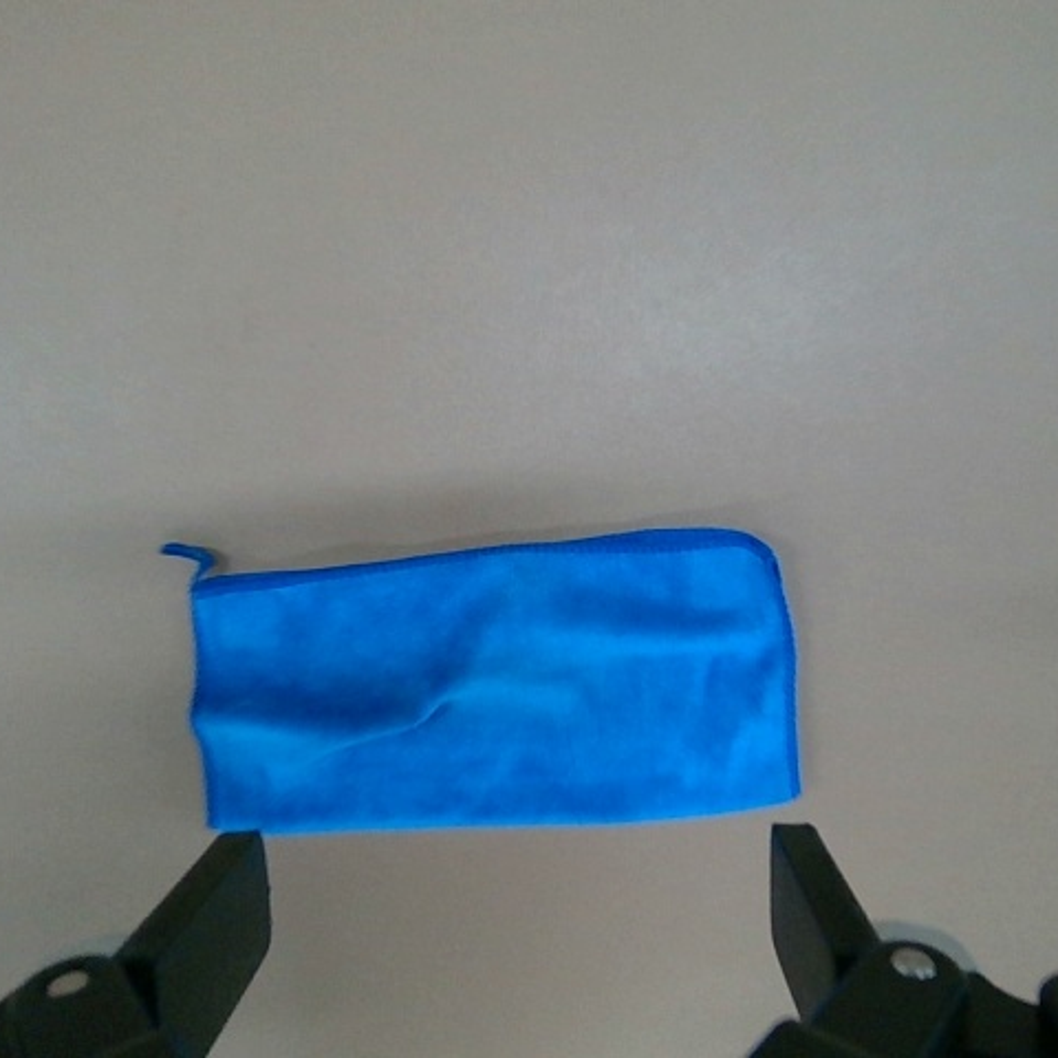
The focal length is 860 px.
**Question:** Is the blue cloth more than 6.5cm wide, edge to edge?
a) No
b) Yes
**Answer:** b

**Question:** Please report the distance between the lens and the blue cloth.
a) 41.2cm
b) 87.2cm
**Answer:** a

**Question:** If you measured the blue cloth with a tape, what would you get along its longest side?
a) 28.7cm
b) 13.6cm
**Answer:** a

